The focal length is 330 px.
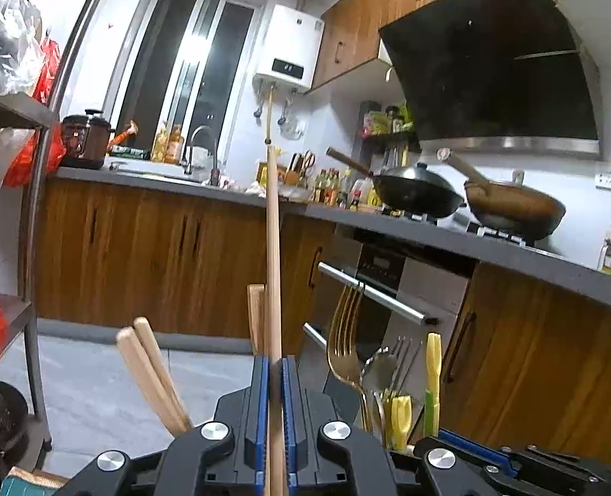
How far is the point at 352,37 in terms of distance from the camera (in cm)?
153.3

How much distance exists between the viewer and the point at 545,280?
42.1 centimetres

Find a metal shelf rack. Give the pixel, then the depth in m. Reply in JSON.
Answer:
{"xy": [26, 111], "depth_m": 0.391}

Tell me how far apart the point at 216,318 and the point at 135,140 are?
1228 millimetres

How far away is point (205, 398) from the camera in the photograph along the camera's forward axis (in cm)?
115.1

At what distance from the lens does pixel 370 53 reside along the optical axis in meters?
1.370

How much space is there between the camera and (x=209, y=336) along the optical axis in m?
1.512

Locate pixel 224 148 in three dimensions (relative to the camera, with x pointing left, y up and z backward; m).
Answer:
(0.490, 0.632, -1.973)

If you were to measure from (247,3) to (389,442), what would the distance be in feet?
8.539

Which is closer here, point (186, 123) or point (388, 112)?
point (388, 112)

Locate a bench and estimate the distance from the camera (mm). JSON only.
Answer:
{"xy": [437, 240], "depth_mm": 657}

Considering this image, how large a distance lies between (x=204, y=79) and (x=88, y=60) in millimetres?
777

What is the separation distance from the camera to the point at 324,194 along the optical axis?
5.971 ft

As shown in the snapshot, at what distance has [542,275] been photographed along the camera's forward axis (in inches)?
16.85

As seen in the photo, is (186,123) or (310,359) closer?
(310,359)

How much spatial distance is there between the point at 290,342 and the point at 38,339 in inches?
46.34

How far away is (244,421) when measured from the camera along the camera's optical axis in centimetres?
8.0

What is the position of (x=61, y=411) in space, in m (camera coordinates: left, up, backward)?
(0.805, -0.527, -0.786)

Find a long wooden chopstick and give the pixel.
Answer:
(274, 256)

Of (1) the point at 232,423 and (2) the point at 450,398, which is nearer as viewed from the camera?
(1) the point at 232,423
